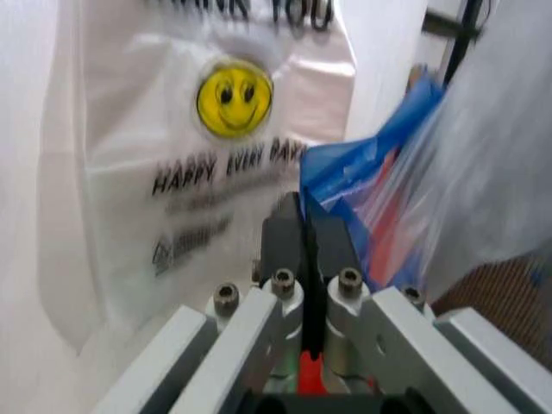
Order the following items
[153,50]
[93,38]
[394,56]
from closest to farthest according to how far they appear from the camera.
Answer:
[93,38], [153,50], [394,56]

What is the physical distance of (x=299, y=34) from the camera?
1.128 feet

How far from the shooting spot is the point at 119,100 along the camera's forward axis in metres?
0.226

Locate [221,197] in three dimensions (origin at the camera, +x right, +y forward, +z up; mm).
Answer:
(-63, 338, 11)

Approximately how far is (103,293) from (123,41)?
0.545 feet

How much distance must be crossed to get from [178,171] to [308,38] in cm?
20.0

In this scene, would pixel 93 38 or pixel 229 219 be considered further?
pixel 229 219

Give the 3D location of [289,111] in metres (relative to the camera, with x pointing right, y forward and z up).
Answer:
(0.021, 0.378, 0.100)

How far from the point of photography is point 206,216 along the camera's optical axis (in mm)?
332

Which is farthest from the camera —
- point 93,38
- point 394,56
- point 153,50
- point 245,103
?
point 394,56

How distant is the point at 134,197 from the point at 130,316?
9.9 centimetres

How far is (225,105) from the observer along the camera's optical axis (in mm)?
310

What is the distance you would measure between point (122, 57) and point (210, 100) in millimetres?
94

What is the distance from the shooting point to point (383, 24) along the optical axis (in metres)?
0.521

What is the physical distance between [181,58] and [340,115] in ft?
0.703

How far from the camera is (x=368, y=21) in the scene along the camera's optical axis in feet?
1.610

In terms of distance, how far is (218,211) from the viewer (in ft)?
1.129

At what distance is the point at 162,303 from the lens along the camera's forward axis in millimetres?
323

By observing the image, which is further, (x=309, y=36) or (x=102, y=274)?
(x=309, y=36)

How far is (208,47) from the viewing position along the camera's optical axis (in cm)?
28.3

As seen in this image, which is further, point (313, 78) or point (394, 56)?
point (394, 56)

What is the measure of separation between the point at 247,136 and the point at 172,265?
14.4 centimetres

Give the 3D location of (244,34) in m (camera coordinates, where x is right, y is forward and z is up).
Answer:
(-0.032, 0.310, 0.147)
